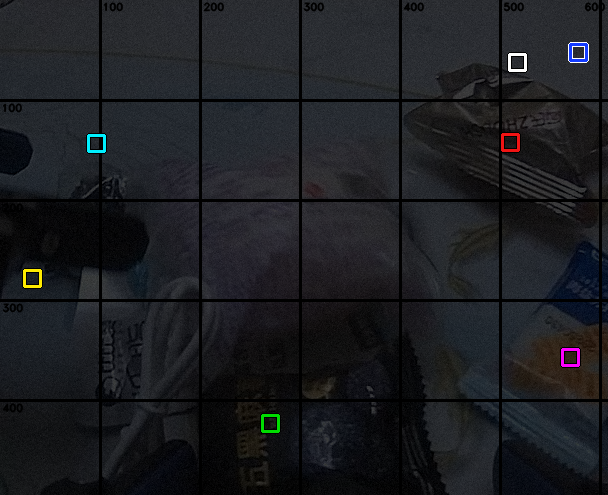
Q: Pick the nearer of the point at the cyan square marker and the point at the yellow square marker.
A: The point at the yellow square marker.
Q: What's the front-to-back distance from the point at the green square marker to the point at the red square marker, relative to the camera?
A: 8.5 cm.
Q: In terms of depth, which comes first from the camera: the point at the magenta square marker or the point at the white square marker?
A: The point at the magenta square marker.
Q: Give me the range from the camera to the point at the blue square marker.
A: 36.4 cm.
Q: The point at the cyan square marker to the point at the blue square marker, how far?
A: 31.5 cm.
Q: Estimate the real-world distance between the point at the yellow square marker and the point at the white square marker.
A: 30.4 cm.
